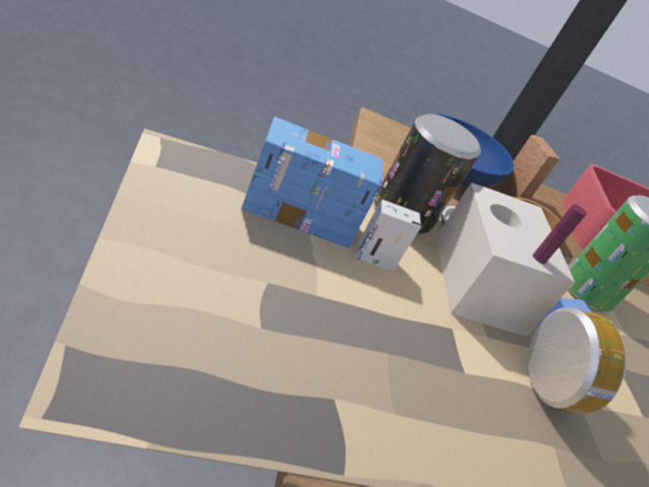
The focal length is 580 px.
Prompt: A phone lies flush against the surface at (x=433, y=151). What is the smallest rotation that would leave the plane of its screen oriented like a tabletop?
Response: 89 degrees

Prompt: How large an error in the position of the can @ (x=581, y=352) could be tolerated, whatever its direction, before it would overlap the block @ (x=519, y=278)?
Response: 0.018m

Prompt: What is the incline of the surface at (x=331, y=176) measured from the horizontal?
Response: 90 degrees

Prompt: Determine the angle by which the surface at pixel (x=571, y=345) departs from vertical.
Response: 0 degrees

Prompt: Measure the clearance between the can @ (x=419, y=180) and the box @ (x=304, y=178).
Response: 0.038m

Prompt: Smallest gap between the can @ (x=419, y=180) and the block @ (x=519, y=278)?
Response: 0.008m

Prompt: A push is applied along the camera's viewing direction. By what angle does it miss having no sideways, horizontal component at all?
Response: 54 degrees

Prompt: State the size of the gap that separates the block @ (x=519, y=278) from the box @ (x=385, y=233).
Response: 0.056m

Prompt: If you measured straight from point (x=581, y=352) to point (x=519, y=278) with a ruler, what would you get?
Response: 0.085m

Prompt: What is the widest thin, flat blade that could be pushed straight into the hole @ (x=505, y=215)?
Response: 0.036m

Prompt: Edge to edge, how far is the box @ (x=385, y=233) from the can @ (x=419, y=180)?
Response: 0.049m

